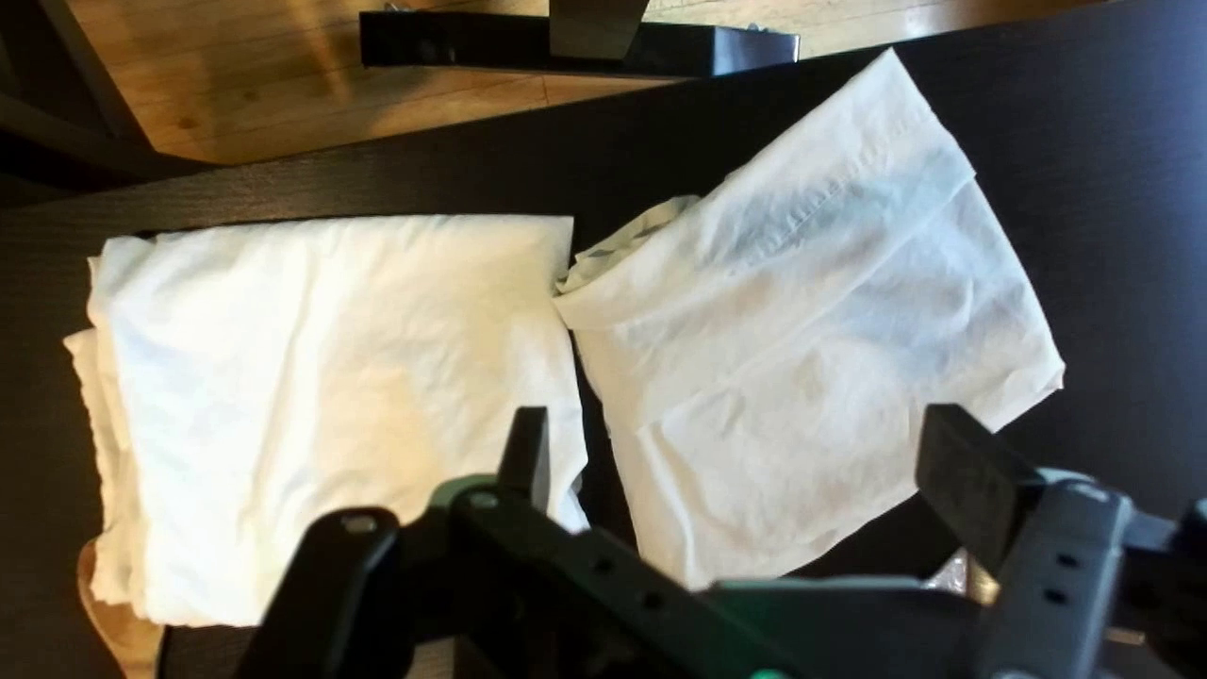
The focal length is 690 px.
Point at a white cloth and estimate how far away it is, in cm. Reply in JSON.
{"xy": [818, 305], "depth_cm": 36.8}
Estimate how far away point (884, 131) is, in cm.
37.7
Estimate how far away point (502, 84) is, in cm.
112.5
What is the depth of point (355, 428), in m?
0.394
